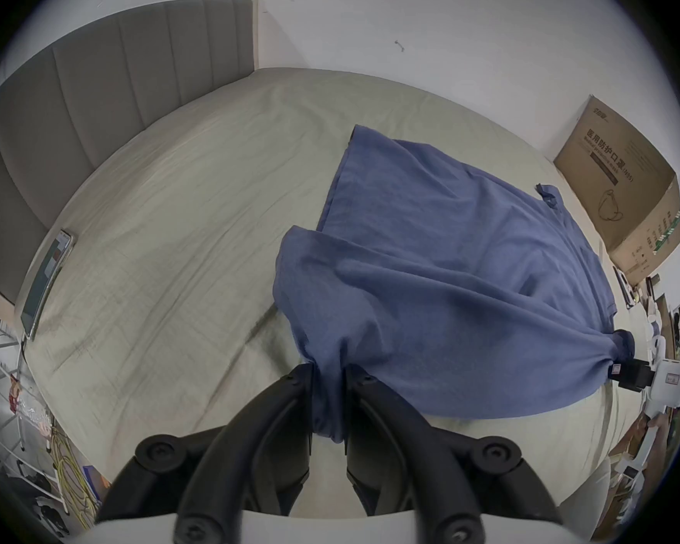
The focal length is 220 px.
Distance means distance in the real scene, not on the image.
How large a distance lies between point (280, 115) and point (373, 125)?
6.58 inches

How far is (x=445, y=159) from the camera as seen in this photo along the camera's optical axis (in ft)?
0.912

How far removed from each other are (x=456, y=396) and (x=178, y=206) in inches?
12.23

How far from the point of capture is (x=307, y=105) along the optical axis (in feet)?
1.169

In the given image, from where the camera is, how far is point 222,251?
0.169 metres

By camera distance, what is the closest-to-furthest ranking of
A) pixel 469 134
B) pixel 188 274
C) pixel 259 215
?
1. pixel 188 274
2. pixel 259 215
3. pixel 469 134

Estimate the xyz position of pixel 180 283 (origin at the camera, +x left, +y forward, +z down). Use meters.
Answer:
(0.131, 0.150, 0.009)

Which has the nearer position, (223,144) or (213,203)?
(213,203)

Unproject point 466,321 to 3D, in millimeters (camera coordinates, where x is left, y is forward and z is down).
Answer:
(-101, 154, 39)

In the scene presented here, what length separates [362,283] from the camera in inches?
6.47

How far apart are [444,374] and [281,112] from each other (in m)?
0.455

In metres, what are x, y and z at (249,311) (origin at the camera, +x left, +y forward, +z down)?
(0.065, 0.148, 0.029)

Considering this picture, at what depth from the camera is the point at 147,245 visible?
161mm

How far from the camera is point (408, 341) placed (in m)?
0.148

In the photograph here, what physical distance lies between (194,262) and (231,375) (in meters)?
0.100

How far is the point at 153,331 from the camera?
0.126 metres

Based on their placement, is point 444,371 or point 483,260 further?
point 483,260

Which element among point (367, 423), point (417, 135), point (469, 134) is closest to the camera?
point (367, 423)

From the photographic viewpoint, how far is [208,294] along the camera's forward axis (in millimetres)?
149

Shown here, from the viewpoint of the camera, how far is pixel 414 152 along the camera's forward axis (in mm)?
268

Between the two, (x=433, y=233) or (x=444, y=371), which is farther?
(x=433, y=233)

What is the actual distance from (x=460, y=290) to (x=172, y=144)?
45.5 cm

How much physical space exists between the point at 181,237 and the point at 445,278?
9.49 inches
